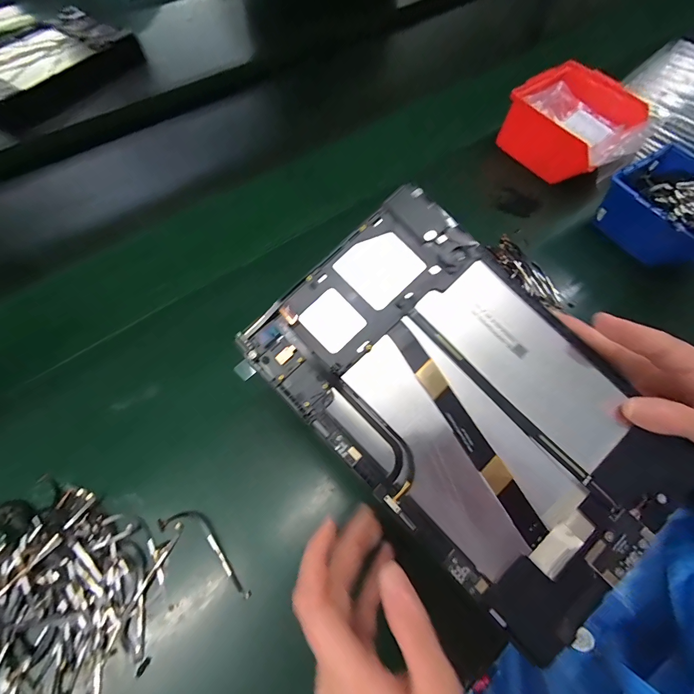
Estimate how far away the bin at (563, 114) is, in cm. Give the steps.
Opposite edges: (527, 79), (629, 154)
Real span ≈ 16.4 cm
Apparent span = √((629 - 527)² + (154 - 79)²) = 127 px
Focal length ≈ 350 px
Depth = focal length · real span / apparent span = 350 · 16.4 / 127 = 45.2 cm
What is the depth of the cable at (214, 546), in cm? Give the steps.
Opposite edges: (158, 519), (251, 595)
Real span ≈ 8.9 cm
Apparent span = √((251 - 158)² + (595 - 519)²) = 120 px
Depth = focal length · real span / apparent span = 350 · 8.9 / 120 = 26.0 cm
